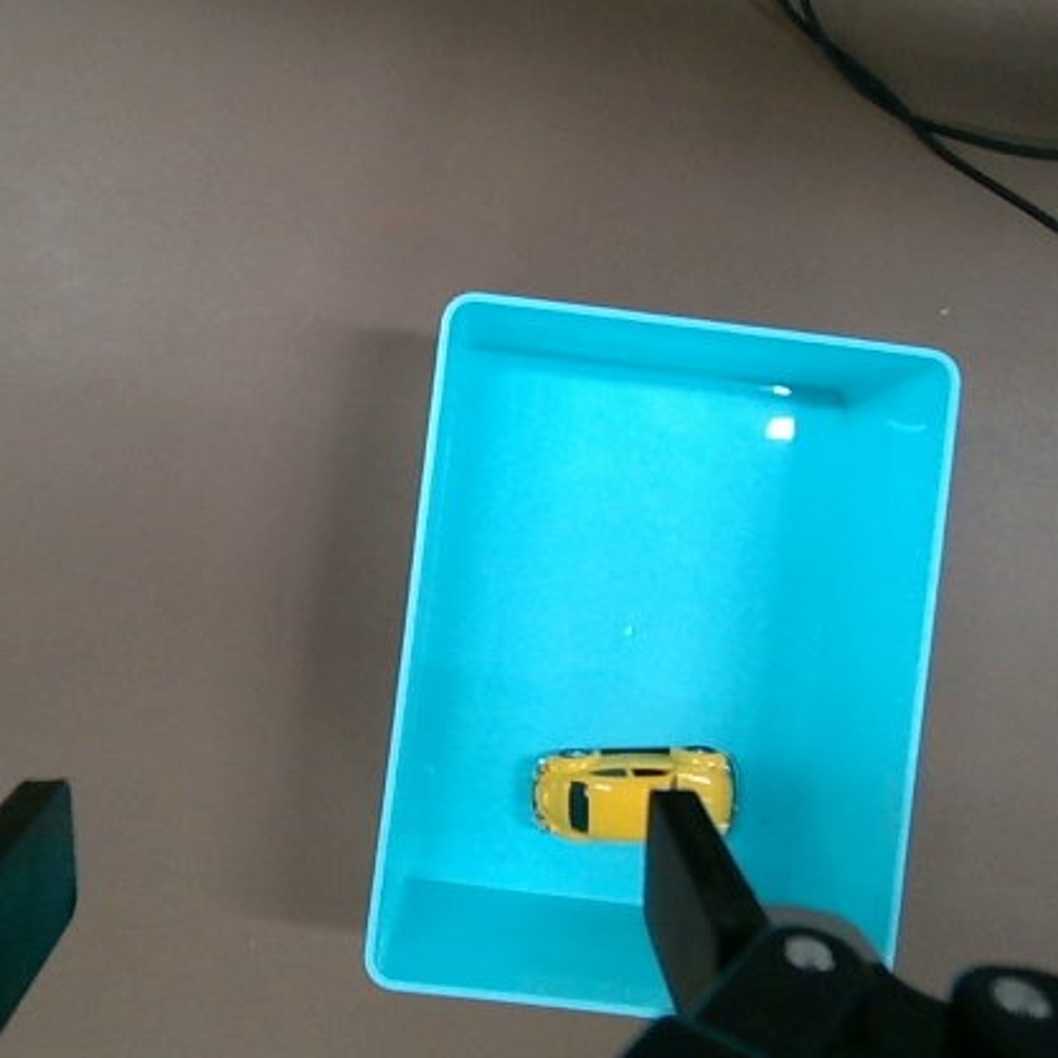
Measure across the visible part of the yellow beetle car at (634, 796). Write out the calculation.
Actual span: about 4.5 cm
Edges: (634, 749), (634, 838)
Span in pixels = 838 - 749 = 89 px
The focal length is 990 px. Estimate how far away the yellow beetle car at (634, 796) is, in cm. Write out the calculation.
Distance from the camera = focal length * actual span / span in pixels = 990 * 4.5 / 89 = 50.1 cm
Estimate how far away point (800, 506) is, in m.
0.547
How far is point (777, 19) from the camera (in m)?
0.558
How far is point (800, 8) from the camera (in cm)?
55.8
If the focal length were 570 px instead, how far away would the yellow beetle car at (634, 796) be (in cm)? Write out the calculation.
Distance from the camera = focal length * actual span / span in pixels = 570 * 4.5 / 89 = 28.8 cm
